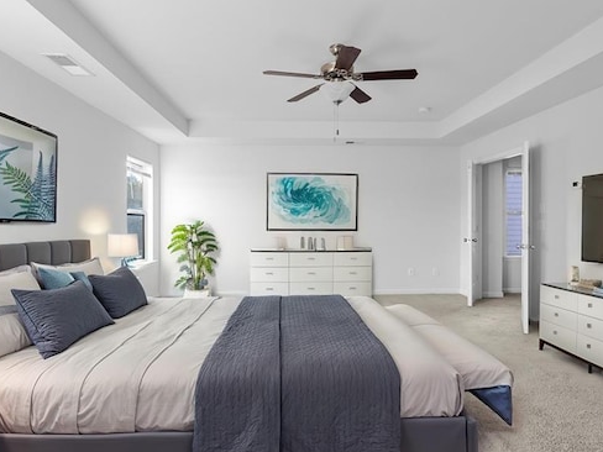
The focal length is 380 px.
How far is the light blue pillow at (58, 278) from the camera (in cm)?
249.0
